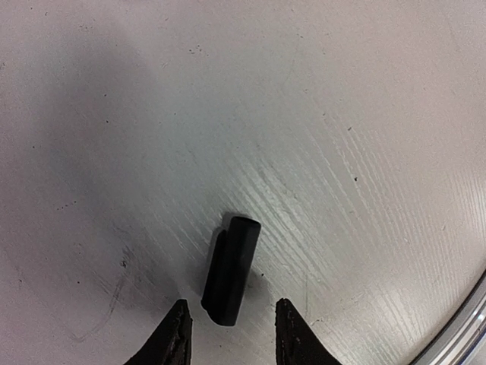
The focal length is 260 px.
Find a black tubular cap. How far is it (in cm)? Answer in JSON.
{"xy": [235, 246], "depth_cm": 9.2}
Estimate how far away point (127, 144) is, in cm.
8.7
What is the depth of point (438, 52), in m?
0.112
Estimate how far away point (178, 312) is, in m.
0.080
